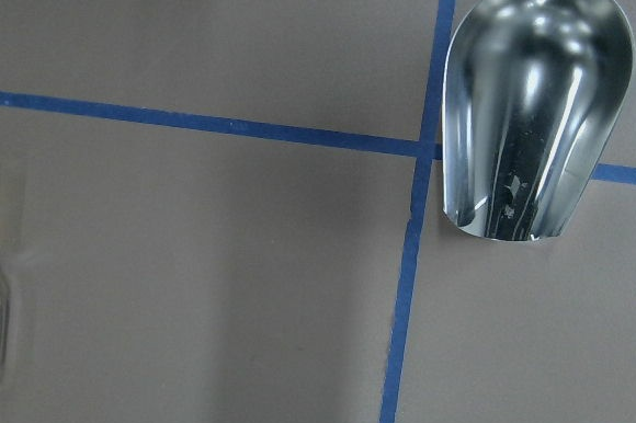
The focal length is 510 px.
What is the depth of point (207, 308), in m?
0.339
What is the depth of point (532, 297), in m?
0.315
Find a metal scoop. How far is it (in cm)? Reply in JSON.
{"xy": [540, 61], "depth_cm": 27.5}
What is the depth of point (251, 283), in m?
0.335
